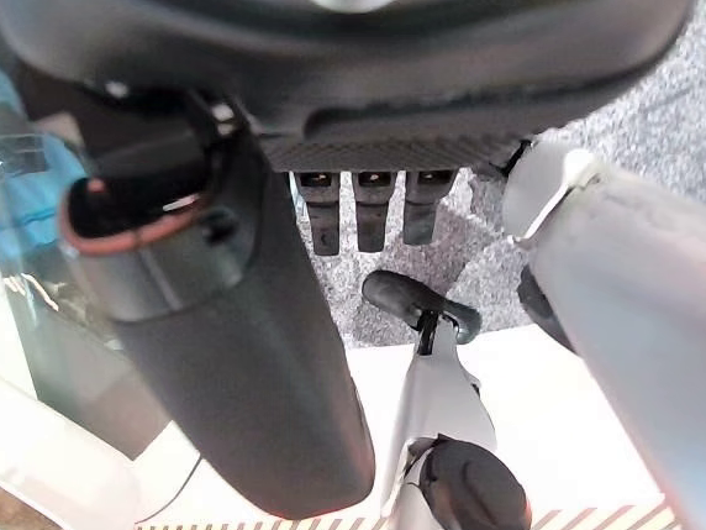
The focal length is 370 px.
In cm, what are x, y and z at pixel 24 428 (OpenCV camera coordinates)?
(-28.1, 13.9, 30.6)

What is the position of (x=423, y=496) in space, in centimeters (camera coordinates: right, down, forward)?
(5.6, 18.3, 29.6)

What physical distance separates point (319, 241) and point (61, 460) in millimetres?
327

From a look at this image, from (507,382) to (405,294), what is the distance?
260mm

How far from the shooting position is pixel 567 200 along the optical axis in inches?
9.28

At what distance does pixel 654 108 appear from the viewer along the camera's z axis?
1.675ft

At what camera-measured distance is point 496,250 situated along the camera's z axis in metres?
0.607

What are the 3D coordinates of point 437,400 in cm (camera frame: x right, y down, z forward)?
(9.1, 14.7, 40.8)

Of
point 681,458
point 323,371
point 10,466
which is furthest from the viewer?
point 10,466

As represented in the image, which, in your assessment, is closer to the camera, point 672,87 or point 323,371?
point 323,371

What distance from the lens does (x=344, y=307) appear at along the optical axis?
27.49 inches

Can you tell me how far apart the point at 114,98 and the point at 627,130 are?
0.642 m

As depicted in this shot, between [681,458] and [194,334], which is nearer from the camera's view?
[194,334]

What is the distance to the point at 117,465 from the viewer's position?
33.6 cm

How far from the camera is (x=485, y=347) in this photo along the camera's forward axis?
682 millimetres

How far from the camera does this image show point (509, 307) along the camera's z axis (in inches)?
25.20

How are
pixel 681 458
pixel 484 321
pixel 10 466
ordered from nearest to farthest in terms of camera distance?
1. pixel 681 458
2. pixel 10 466
3. pixel 484 321

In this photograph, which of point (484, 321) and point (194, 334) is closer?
point (194, 334)

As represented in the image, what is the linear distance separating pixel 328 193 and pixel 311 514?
0.095 metres

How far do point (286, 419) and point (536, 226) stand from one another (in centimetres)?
22.5

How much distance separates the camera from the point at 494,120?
0.062m

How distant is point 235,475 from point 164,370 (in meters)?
0.037

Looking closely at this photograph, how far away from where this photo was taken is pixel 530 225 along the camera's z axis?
0.259 m
